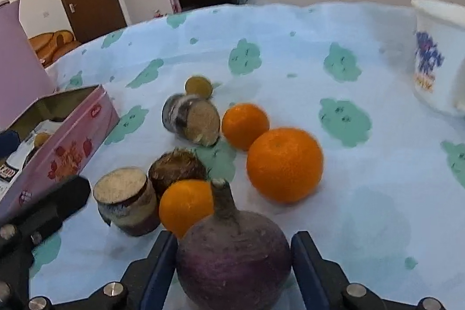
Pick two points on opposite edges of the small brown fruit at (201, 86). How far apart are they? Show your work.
Actual size ≈ 3.1 cm
Endpoints: (184, 83), (213, 89)
Apparent size = sqrt((213 - 184)^2 + (89 - 83)^2) = 30 px
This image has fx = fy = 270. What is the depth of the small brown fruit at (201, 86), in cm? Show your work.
Depth = focal length * actual size / apparent size = 270 * 3.1 / 30 = 27.9 cm
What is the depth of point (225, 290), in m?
0.10
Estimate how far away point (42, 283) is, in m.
0.15
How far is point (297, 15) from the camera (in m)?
0.31
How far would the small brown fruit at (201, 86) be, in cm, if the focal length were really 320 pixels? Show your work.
Depth = focal length * actual size / apparent size = 320 * 3.1 / 30 = 33.1 cm
